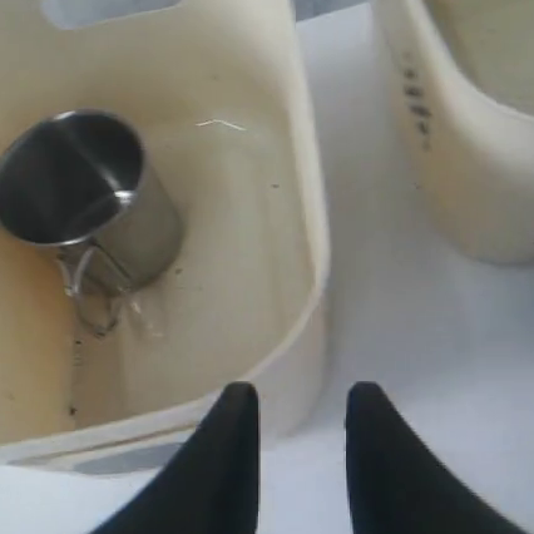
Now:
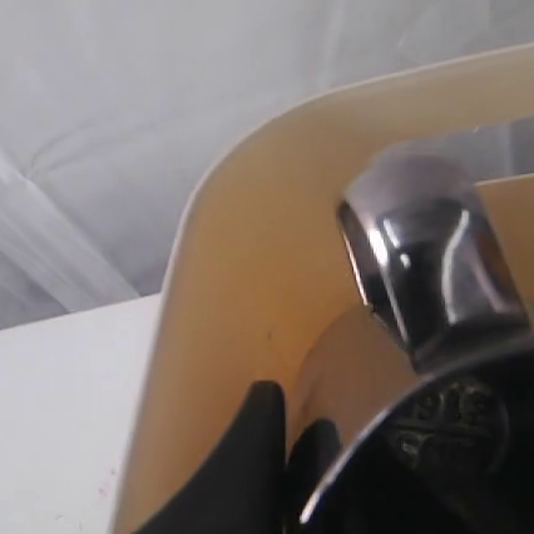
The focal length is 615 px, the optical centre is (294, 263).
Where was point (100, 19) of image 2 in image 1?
out of view
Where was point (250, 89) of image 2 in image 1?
out of view
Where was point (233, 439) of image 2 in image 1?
on the gripper
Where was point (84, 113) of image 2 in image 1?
out of view
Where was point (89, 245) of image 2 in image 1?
out of view
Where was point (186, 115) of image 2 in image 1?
out of view
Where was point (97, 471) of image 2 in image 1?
out of view
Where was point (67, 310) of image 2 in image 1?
out of view
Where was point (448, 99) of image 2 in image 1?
out of view
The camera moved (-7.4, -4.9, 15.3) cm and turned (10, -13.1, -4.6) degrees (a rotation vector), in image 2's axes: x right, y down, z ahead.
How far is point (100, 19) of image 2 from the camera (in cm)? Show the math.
Same point in image 1: out of view, so can't triangulate
Depth: about 30.4 cm
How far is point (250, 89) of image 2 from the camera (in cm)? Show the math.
Same point in image 1: out of view, so can't triangulate
Depth: about 33.7 cm
